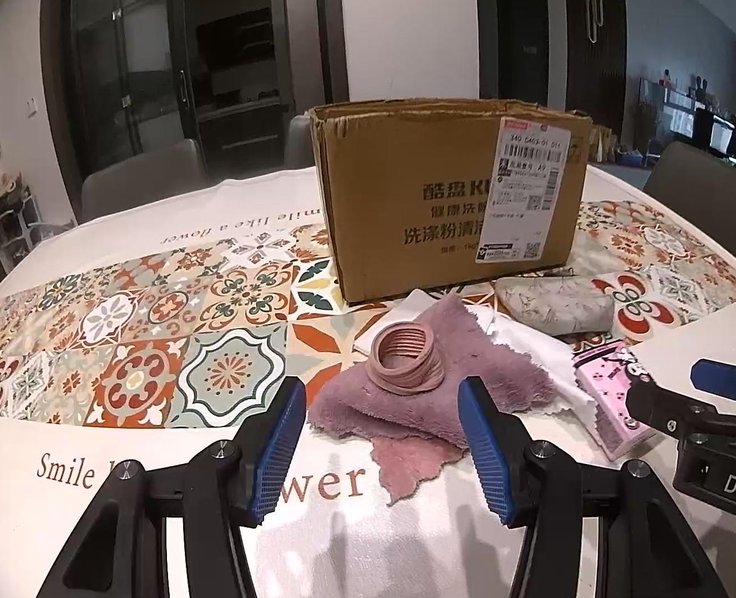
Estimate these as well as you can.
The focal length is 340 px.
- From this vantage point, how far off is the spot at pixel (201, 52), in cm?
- 248.8 cm
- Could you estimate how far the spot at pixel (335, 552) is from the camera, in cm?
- 13.5 cm
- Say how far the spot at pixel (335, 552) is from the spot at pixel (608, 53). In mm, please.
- 3177 mm
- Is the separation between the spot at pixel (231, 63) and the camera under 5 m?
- yes
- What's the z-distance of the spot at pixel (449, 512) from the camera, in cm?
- 14.7 cm
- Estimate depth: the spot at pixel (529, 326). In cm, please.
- 23.0 cm
